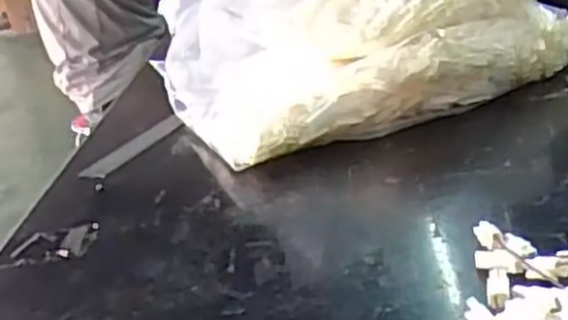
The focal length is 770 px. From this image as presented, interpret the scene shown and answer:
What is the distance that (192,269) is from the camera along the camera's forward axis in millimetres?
478

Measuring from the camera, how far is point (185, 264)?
1.597 feet

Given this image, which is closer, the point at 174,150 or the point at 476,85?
the point at 476,85

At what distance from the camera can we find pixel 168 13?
1286 millimetres

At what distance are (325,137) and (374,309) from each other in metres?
0.26

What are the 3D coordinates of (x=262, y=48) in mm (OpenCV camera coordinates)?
(-22, -117, 816)

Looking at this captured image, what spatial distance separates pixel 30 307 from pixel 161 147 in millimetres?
297

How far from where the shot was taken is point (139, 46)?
219.4 cm

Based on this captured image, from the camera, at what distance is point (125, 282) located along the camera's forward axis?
0.48m

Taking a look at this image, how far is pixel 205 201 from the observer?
1.877ft

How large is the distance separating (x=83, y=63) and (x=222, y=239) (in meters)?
1.74

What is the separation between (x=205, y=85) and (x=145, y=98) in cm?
8.6

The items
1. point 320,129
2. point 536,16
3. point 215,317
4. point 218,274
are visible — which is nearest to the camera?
point 215,317

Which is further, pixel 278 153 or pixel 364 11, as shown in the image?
pixel 364 11

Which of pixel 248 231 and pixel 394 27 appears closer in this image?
pixel 248 231

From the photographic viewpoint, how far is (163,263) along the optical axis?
1.625 ft

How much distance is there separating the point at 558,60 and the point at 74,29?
169.6 centimetres

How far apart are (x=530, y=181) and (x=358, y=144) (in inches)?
6.71

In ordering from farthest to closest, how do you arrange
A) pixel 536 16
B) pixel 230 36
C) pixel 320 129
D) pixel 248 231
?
pixel 230 36
pixel 536 16
pixel 320 129
pixel 248 231

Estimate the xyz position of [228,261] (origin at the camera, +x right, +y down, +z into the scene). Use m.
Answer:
(-0.033, 0.061, 0.477)

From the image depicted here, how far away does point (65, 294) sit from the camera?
48.3 cm

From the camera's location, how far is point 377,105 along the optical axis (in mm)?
635

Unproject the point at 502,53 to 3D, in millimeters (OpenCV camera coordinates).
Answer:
(186, -91, 634)
